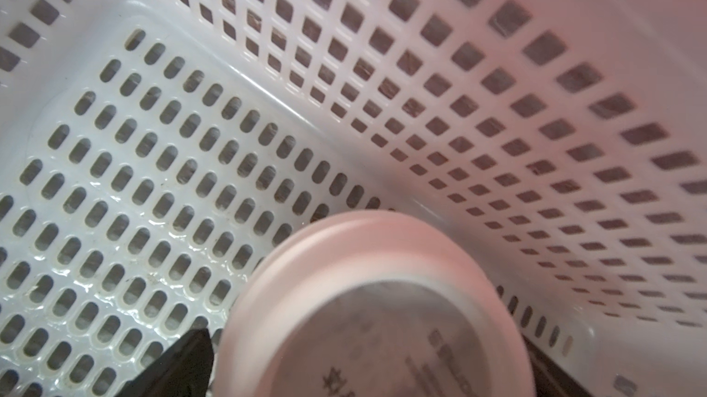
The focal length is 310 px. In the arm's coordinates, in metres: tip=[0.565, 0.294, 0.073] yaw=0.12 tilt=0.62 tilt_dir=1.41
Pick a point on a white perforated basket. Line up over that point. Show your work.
White perforated basket: at (190, 75)
Spot straight below the gripper: (330, 306)
Gap right in the picture ≈ -0.061 m
Gap up in the picture ≈ 0.092 m
Picture right, in the arm's axes = (cos(yaw), sin(yaw)) = (cos(0.12), sin(0.12)) = (0.993, 0.120)
Picture up, in the arm's axes = (-sin(yaw), cos(yaw)) = (-0.120, 0.993)
Move = gap right × picture right + gap up × picture up = -0.061 × (0.993, 0.120) + 0.092 × (-0.120, 0.993) = (-0.072, 0.084) m
Target = tip + move = (0.565, 0.294) + (-0.072, 0.084) = (0.493, 0.378) m
Length of the move = √((-0.072)² + 0.084²) = 0.111 m
Lined up already (within 0.02 m)? 0.111 ≥ 0.02, so no
